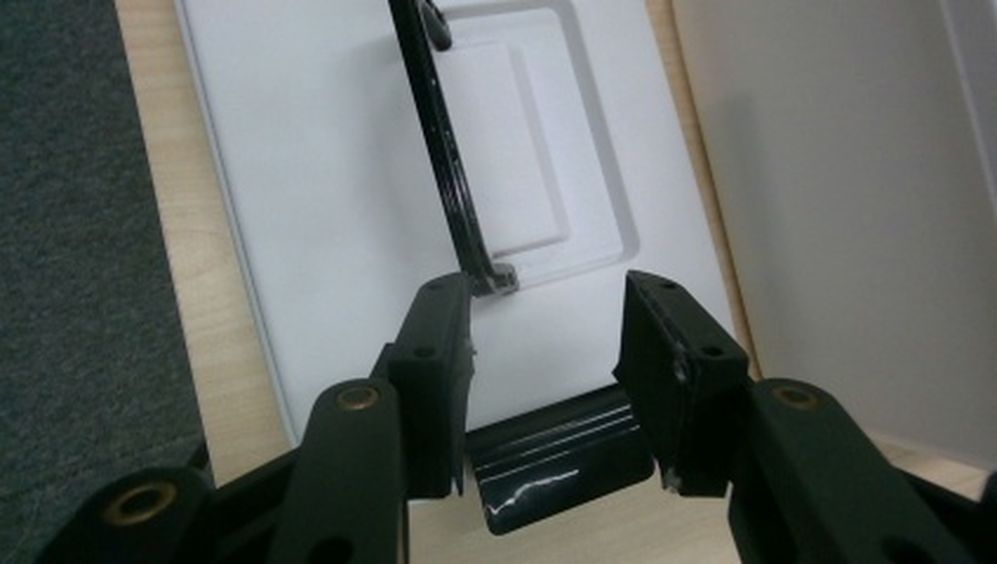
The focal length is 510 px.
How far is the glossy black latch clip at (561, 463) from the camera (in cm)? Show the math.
Real span ~ 3.3 cm
Edges: (543, 409), (575, 505)
Span in the image = sqrt((575 - 543)**2 + (505 - 409)**2) = 101 px
Distance from the camera = focal length * real span / span in the image = 510 * 3.3 / 101 = 16.7 cm
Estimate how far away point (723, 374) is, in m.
0.073
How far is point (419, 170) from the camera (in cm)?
19.7
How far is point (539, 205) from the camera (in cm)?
20.2
